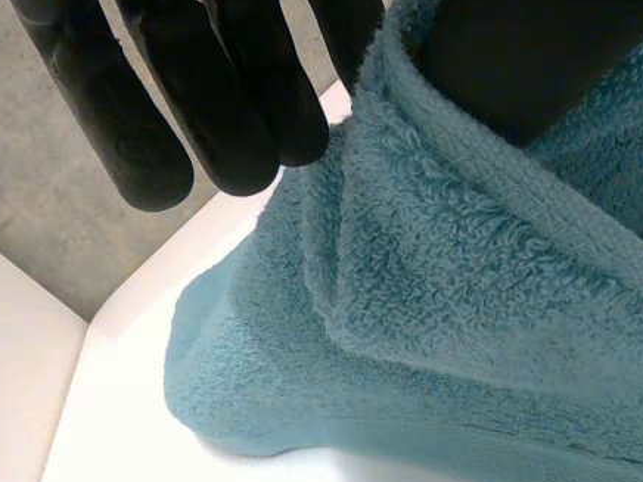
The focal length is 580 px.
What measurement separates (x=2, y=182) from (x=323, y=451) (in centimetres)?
51.7

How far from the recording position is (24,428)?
0.454 m

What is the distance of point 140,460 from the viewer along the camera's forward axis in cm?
33.7

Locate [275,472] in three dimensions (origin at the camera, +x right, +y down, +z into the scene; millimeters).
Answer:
(-20, 97, 250)

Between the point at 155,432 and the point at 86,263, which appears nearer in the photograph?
the point at 155,432

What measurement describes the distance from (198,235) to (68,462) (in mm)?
249

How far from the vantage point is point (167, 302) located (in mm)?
510

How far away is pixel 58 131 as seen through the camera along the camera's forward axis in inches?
23.51

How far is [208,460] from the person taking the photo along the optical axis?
0.289 metres

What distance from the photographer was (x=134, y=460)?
0.342 m

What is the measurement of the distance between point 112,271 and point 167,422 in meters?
0.353

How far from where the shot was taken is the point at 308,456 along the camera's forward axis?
0.243 m

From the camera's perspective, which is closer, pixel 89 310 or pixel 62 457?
pixel 62 457

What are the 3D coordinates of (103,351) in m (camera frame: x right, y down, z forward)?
(-0.200, 0.101, 0.534)

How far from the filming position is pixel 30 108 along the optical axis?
22.97 inches

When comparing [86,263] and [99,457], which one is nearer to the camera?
[99,457]

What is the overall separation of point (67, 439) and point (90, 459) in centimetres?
6.8

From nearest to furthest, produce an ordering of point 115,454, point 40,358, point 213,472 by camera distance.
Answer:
1. point 213,472
2. point 115,454
3. point 40,358

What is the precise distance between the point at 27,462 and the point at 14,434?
0.025m

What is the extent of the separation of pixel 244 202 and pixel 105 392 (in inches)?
8.45

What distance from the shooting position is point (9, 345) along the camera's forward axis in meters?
0.513

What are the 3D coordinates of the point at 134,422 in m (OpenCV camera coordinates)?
(-0.121, 0.117, 0.381)

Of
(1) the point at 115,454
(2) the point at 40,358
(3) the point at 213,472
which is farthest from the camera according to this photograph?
(2) the point at 40,358
